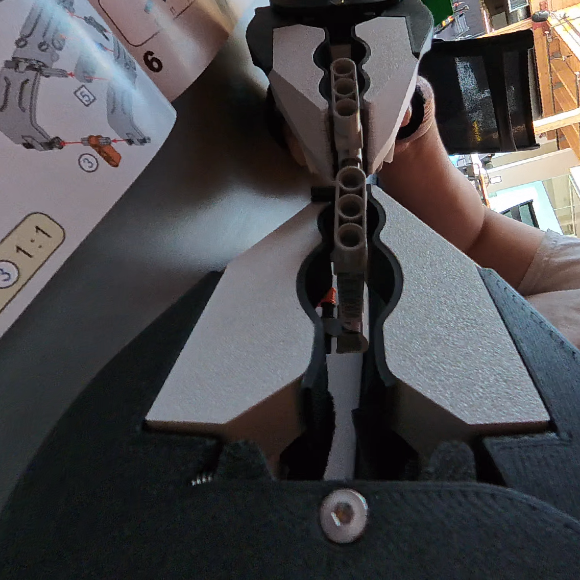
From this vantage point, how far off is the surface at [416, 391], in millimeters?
69 mm
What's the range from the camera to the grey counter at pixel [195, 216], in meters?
0.170 m
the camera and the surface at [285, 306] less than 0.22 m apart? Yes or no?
Yes
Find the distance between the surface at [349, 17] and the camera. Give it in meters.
0.188 m
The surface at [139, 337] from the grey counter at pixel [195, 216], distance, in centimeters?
9.2 cm
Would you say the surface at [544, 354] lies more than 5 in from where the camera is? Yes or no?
No
